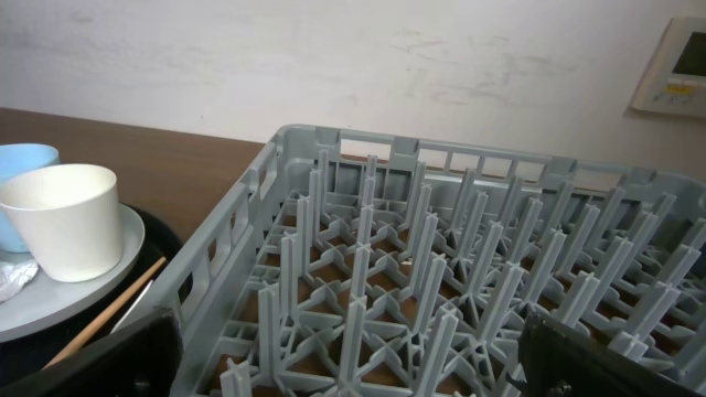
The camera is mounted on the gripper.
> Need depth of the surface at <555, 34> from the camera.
Roughly 49.6 centimeters.
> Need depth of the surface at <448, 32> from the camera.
Roughly 51.1 centimeters.
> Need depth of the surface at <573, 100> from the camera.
Roughly 53.5 centimeters.
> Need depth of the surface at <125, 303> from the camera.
Roughly 28.8 centimeters.
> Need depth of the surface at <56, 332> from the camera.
Roughly 26.8 centimeters.
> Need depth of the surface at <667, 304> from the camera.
Roughly 30.4 centimeters.
